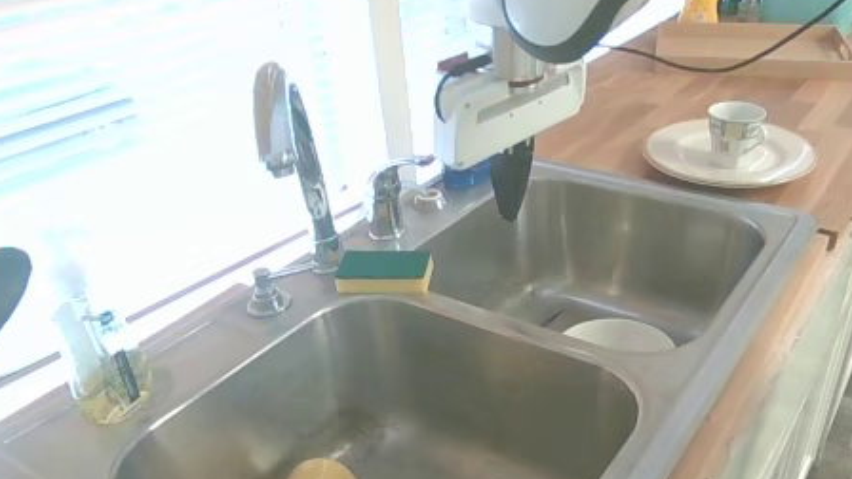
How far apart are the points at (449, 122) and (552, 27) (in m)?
0.163
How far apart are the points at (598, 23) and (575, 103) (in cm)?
25.8
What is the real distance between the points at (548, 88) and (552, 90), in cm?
0.7
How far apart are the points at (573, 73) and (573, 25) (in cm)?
23.3
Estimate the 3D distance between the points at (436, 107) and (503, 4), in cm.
13.8
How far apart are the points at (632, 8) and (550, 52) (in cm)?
8.6
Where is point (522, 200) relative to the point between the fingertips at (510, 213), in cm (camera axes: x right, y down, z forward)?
1.3, -1.3, -1.3
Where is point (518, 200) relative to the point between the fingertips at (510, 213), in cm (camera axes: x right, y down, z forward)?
0.9, -1.3, -1.7
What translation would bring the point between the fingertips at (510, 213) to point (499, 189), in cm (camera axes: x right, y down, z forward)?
-1.2, -2.3, -2.8
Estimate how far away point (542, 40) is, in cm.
57.3
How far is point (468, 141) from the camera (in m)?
0.711
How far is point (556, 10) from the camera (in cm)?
55.3
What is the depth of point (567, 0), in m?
0.548
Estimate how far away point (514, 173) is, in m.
0.798
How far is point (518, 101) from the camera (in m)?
0.746
